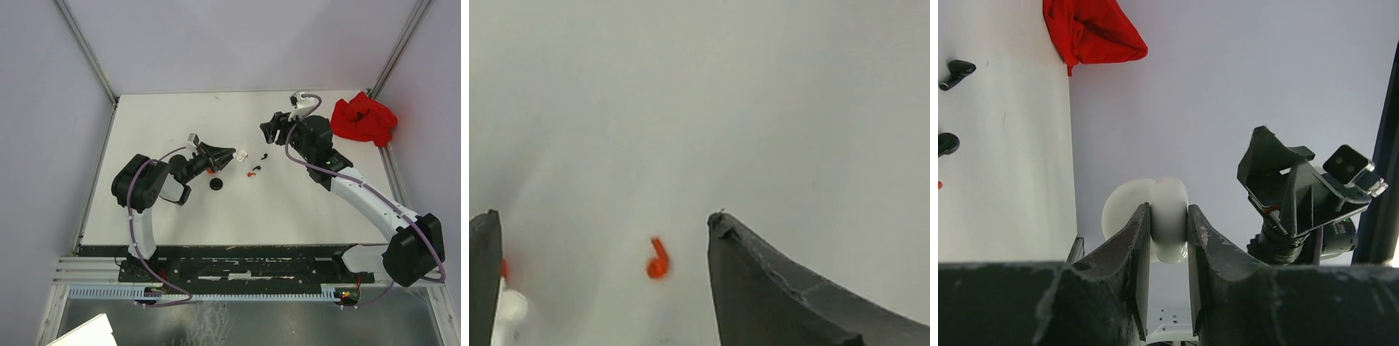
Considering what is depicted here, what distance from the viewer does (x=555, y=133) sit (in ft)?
1.606

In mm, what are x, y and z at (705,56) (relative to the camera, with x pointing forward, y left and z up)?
(506, -4, 102)

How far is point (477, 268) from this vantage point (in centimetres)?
11.6

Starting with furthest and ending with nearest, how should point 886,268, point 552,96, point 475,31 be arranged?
point 475,31, point 552,96, point 886,268

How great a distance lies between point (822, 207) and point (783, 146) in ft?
0.185

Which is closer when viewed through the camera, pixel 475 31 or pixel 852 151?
pixel 852 151

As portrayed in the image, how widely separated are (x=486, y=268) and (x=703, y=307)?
0.969ft

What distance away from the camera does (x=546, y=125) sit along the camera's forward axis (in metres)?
0.494

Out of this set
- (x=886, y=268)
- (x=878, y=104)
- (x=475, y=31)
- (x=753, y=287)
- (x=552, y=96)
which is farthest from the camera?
(x=475, y=31)

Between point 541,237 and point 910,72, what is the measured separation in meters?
0.315

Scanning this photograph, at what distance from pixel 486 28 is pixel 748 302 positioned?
534 millimetres

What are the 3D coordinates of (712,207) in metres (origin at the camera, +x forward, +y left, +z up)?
(0.440, -0.009, -0.025)

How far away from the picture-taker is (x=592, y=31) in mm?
539

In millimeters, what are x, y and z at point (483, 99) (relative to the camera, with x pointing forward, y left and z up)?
(518, 204, 69)

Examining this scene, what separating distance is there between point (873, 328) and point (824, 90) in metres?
0.411

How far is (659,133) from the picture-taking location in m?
0.476

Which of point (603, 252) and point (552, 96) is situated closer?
point (603, 252)

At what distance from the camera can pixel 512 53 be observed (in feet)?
1.772

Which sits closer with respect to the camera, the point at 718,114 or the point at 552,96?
the point at 718,114

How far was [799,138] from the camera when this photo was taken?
45.8 cm

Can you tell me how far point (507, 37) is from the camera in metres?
0.551

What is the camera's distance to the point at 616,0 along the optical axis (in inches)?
21.75

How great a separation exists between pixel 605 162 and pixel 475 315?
358 millimetres
